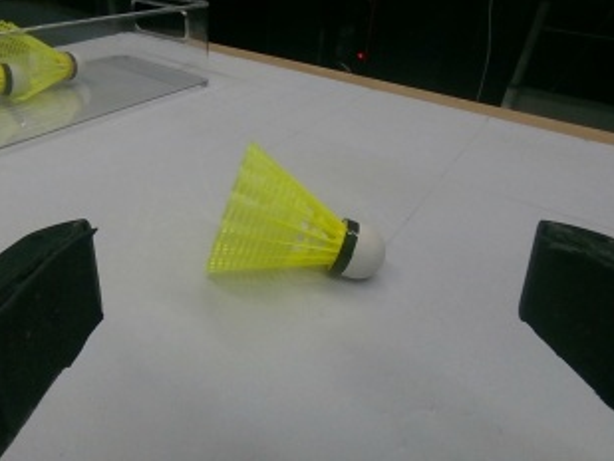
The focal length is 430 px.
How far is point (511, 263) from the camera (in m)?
0.228
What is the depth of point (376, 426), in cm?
15.1
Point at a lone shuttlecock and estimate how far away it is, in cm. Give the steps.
Location: (291, 229)
Edge pixels: (227, 206), (385, 255)
Size in the image = √((385 − 227)² + (255 − 206)²) = 165 px
Actual size ≈ 7.7 cm
Distance = focal length × actual size / size in the image = 430 × 7.7 / 165 = 20.1 cm
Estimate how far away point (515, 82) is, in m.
1.259
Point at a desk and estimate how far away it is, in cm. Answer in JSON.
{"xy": [467, 171], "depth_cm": 31.0}
